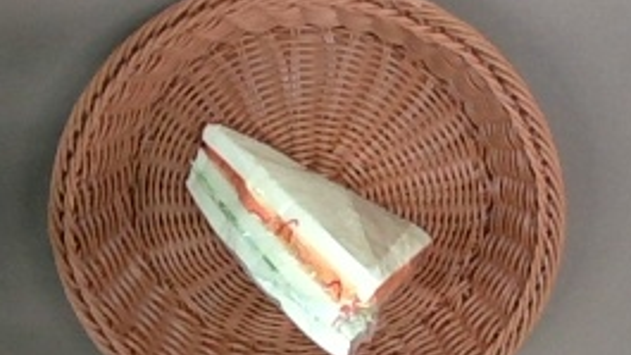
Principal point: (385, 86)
[request] What would the coordinates of the plastic-wrapped sandwich be in the camera's reference frame (x right, y down, z forward), in meters?
[reply] (-0.035, 0.082, 0.475)
